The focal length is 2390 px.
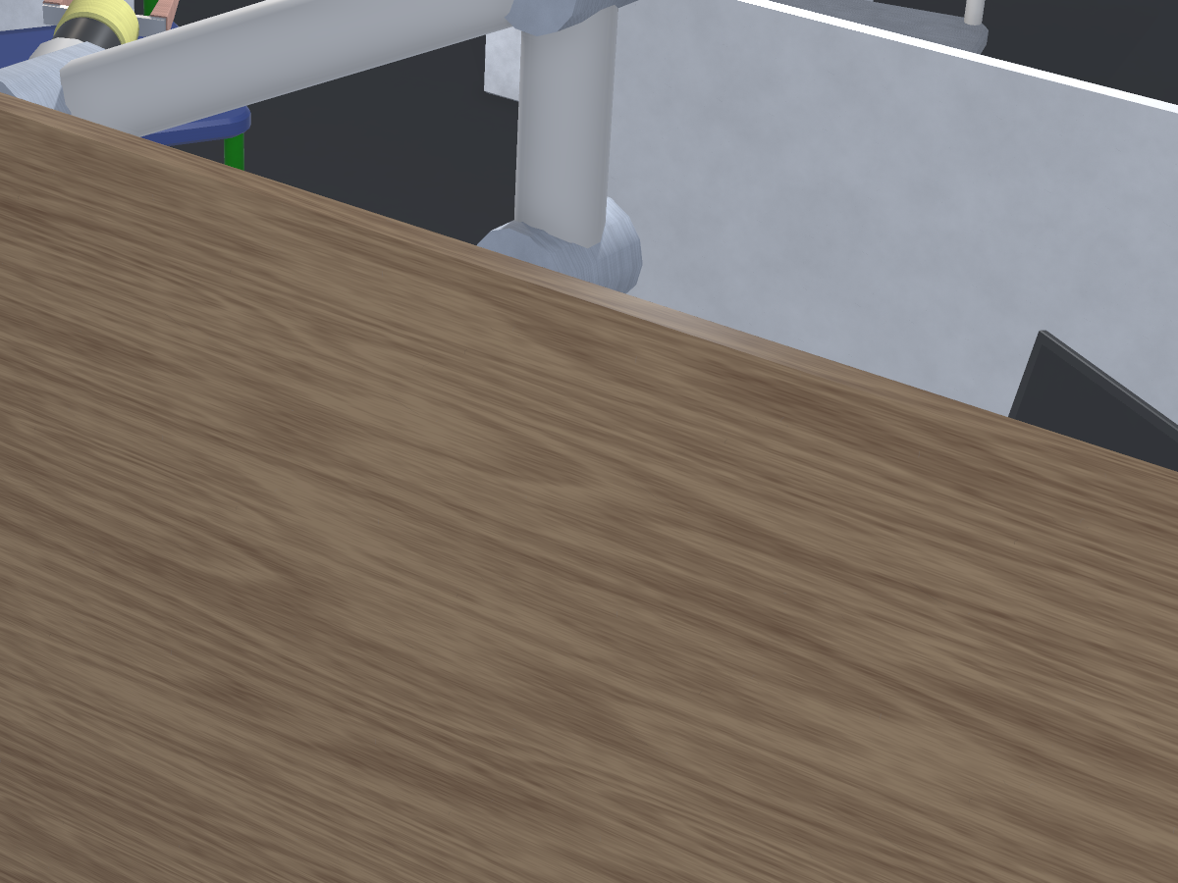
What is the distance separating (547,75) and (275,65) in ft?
0.742

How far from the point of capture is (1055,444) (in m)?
1.178

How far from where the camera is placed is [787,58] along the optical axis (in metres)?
2.484

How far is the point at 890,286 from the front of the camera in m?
2.535

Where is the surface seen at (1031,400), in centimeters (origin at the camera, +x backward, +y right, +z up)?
(-200.4, 37.0, 3.4)

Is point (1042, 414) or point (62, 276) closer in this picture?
point (62, 276)

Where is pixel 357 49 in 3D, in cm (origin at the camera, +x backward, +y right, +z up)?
(-197.3, -19.1, 32.3)

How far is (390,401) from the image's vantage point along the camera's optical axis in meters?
1.390

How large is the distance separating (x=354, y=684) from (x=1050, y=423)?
73.2 cm

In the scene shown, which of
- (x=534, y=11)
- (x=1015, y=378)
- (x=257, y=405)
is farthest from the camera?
(x=1015, y=378)

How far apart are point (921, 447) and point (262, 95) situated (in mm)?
962

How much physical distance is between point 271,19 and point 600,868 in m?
0.845

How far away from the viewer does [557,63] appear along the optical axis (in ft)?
6.436

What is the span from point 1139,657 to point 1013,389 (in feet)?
4.381

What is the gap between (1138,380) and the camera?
242.8cm

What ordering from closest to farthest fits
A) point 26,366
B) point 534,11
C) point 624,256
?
point 26,366 < point 534,11 < point 624,256

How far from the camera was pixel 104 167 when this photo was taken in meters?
1.432

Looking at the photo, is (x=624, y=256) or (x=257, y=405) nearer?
(x=257, y=405)

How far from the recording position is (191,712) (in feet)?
5.267

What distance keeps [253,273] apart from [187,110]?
65.4 centimetres

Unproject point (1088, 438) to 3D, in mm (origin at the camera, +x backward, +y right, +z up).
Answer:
(-1947, 406, 3)

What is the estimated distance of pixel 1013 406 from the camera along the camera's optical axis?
202.4 cm
